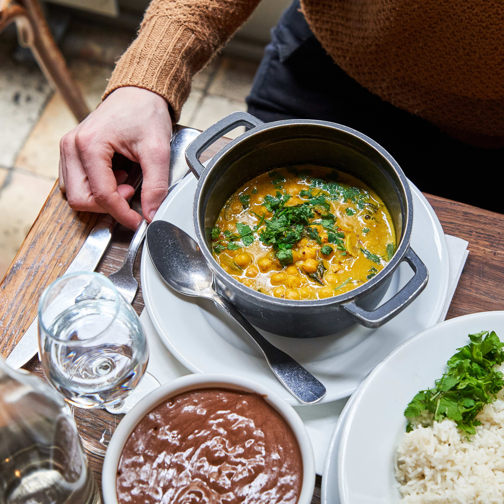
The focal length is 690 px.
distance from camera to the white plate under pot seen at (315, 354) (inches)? 21.8
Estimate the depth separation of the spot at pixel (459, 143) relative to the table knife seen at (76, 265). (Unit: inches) 7.4
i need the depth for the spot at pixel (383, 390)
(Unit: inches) 20.4
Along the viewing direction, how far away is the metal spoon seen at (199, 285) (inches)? 22.0
